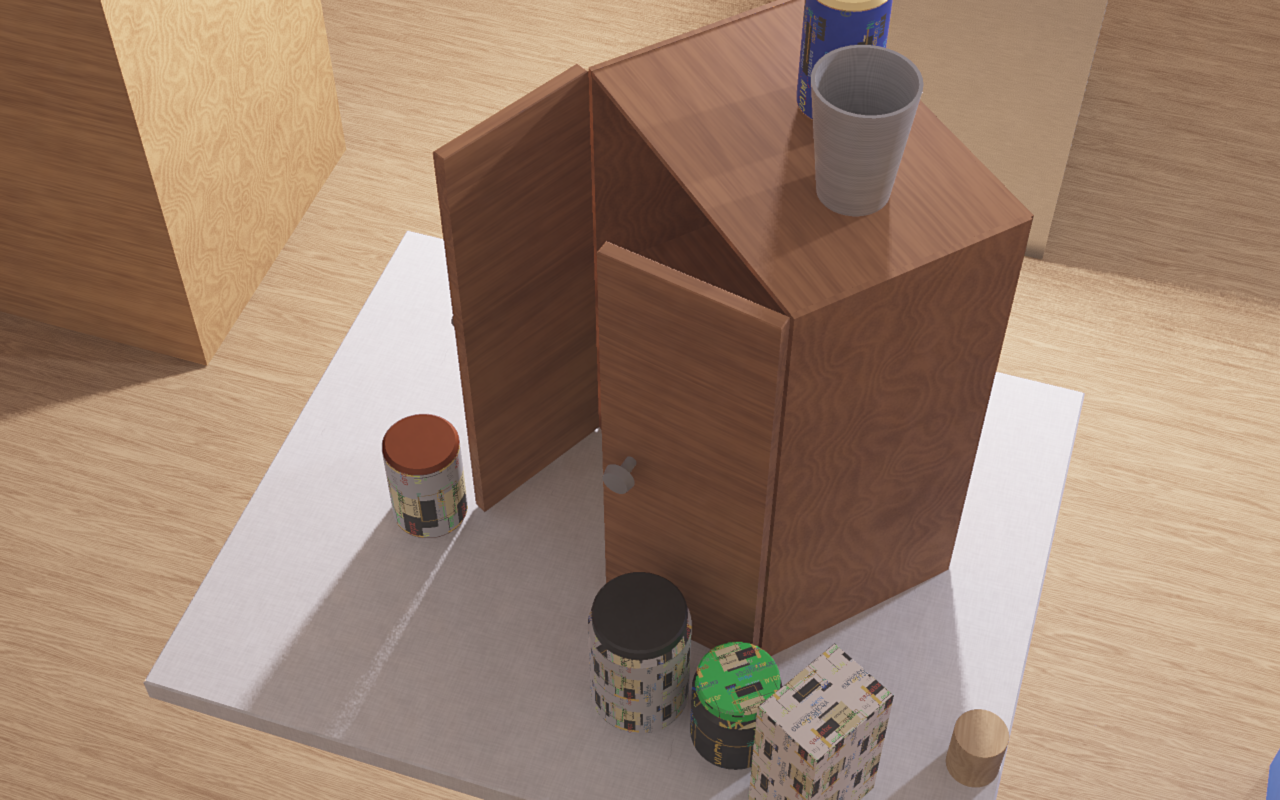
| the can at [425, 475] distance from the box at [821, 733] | 46 cm |
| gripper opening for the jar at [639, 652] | 9 cm |
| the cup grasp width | 7 cm |
